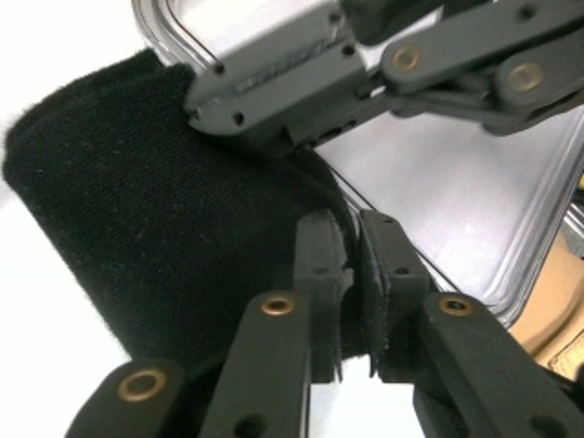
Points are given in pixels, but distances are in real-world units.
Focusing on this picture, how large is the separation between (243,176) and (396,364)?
0.185ft

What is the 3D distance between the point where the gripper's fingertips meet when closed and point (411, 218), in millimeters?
58

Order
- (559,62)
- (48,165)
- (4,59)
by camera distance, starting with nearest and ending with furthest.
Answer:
(559,62) → (48,165) → (4,59)

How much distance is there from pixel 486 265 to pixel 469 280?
12 mm

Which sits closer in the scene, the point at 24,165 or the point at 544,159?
the point at 24,165

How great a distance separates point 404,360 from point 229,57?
0.07m

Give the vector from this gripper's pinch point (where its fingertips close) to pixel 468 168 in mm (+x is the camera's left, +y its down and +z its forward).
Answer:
(-66, -30, 64)

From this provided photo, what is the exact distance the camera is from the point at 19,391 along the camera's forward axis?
0.11 meters

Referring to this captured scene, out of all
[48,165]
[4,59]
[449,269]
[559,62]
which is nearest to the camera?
[559,62]

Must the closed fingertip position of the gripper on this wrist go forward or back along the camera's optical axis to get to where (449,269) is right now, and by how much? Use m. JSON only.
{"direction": "forward", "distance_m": 0.045}

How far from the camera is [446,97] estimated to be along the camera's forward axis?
80 millimetres

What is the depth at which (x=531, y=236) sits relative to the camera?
18.0 centimetres

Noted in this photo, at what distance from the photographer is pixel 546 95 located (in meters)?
0.07

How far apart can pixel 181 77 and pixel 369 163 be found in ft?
0.28

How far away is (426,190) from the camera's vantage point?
6.49 inches

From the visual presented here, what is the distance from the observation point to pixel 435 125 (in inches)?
6.94

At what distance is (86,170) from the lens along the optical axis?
0.294 feet

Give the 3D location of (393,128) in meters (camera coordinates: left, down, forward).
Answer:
(-0.043, -0.038, 0.167)

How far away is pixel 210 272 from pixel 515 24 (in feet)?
0.25

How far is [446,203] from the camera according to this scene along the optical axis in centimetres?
16.7

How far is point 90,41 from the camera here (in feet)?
0.45

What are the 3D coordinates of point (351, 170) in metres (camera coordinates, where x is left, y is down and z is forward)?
(-0.023, -0.019, 0.154)

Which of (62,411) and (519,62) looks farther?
(62,411)

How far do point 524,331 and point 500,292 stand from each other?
12.1 cm

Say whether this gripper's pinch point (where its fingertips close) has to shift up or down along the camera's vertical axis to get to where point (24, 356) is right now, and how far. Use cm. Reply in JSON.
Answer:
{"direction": "down", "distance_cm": 2.9}

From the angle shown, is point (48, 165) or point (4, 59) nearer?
point (48, 165)

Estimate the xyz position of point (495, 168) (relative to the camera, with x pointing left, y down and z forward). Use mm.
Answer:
(-97, -24, 184)
